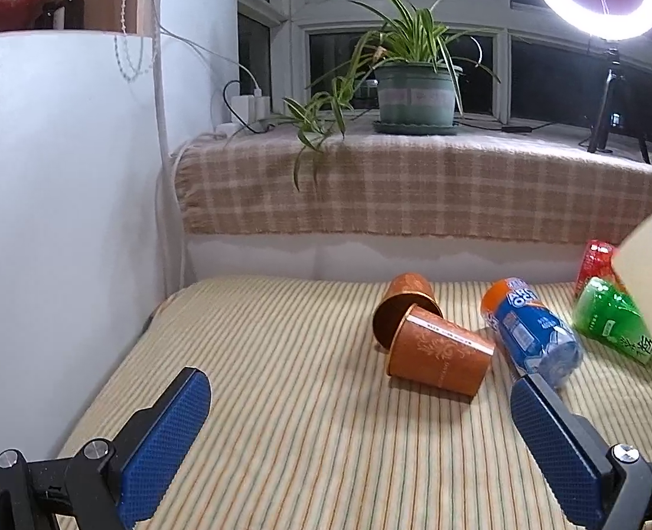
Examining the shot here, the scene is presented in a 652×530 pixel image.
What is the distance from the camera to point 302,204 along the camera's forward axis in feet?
1.680

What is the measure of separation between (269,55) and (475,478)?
3.998 ft

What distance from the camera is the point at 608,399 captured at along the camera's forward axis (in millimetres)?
259

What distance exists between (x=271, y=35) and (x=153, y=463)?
4.088 feet

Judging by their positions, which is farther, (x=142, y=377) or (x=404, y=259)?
(x=404, y=259)

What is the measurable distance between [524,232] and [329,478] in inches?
16.33

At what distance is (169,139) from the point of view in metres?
0.520

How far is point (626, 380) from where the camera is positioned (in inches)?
10.77

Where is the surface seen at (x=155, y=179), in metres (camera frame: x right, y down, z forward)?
(-0.265, -0.132, 0.508)

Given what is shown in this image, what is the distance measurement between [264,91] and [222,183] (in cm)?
70.8

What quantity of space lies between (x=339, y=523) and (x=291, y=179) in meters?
0.422

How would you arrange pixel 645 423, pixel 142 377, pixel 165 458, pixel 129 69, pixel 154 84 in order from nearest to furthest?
pixel 165 458 < pixel 645 423 < pixel 142 377 < pixel 129 69 < pixel 154 84

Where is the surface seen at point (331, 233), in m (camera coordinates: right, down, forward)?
(0.007, -0.046, 0.529)

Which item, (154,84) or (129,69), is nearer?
(129,69)

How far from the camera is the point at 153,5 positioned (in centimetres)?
40.3

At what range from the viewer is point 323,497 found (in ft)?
0.735

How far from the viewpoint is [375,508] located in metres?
0.212

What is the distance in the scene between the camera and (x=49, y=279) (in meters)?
0.320

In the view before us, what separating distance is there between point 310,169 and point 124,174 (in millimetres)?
263

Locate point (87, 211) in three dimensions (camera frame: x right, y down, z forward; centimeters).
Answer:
(-29.5, -6.6, 37.4)

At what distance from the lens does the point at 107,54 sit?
1.162 feet

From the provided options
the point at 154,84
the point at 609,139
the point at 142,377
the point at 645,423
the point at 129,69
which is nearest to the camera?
the point at 645,423

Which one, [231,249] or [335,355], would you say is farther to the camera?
[231,249]
